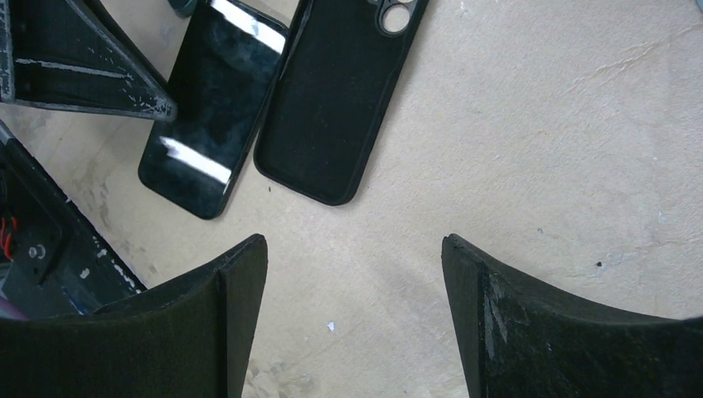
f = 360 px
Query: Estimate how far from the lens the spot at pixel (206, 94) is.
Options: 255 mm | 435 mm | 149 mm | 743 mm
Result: 255 mm
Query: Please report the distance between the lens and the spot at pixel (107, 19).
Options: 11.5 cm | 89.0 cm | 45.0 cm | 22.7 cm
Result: 22.7 cm
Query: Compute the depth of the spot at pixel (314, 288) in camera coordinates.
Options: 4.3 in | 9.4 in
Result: 9.4 in
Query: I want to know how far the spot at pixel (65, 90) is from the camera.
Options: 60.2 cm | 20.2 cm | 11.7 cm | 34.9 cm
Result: 20.2 cm
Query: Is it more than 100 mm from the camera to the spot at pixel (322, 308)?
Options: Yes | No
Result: Yes
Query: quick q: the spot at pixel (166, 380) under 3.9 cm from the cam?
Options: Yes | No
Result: No
